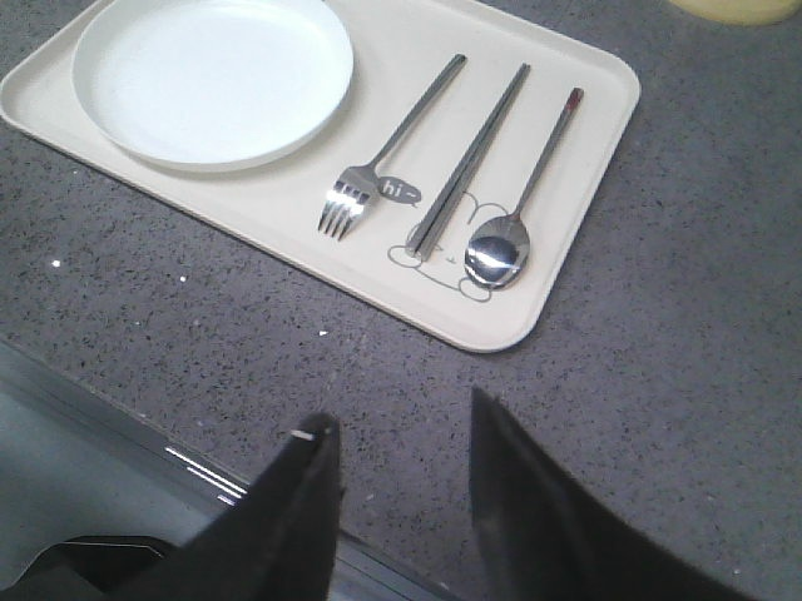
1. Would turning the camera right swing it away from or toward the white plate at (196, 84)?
away from
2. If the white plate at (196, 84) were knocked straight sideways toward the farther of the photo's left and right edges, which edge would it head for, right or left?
right
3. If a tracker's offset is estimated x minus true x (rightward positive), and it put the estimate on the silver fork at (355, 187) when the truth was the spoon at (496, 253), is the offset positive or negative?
negative
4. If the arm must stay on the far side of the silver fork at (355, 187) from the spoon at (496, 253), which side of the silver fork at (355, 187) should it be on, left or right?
left
